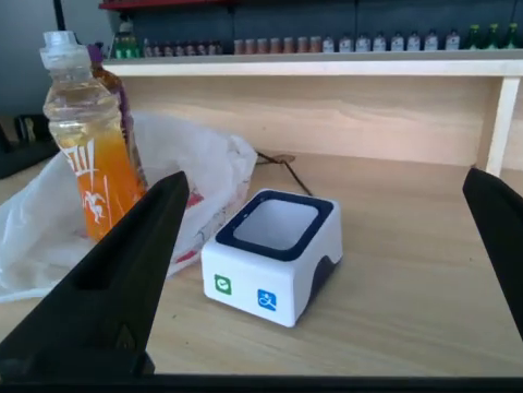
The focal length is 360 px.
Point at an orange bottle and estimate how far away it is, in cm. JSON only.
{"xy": [86, 164], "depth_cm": 37.3}
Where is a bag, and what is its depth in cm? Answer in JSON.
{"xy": [206, 164], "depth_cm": 54.3}
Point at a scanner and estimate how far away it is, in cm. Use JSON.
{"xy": [274, 257], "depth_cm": 30.2}
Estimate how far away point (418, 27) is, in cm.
176.4
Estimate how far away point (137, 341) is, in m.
0.083
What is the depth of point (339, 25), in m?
1.874
